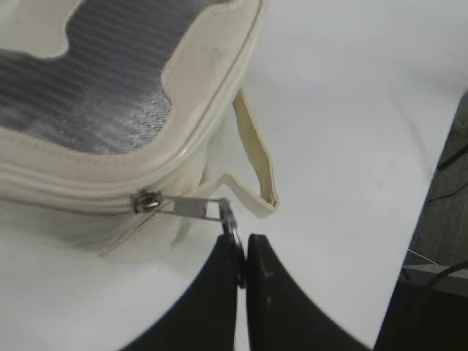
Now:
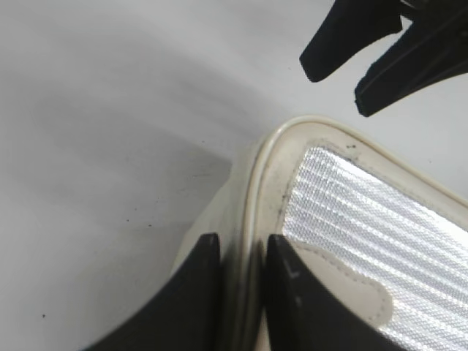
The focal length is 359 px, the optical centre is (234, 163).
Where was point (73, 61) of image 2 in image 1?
out of view
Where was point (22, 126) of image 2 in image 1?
out of view
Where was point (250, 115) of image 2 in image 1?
out of view
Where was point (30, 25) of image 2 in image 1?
out of view
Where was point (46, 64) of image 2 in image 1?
out of view
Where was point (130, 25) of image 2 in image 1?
out of view
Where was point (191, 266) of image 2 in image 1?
on the gripper
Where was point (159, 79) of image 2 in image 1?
out of view
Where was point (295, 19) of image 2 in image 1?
out of view
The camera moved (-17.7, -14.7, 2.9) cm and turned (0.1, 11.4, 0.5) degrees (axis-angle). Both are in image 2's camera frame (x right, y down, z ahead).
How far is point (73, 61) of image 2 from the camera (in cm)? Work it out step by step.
Match in image 1: out of view, so can't triangulate
Depth by eye ≈ 31.4 cm
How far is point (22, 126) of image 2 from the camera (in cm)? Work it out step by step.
Match in image 1: out of view, so can't triangulate
Depth by eye ≈ 27.8 cm
